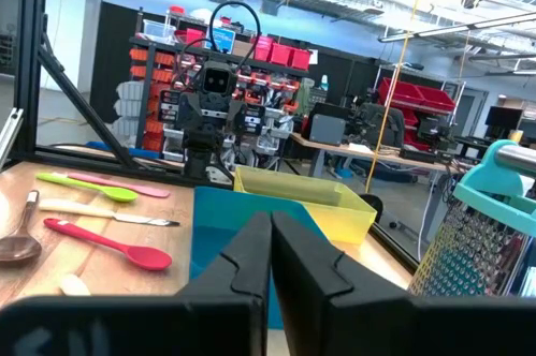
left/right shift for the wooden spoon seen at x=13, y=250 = 256 mm to the left
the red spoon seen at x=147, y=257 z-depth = 437 mm
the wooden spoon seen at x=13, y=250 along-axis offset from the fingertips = 230 mm
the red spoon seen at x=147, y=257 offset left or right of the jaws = 119 mm to the left
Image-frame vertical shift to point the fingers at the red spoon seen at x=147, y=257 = down
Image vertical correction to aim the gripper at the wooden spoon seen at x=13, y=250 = down
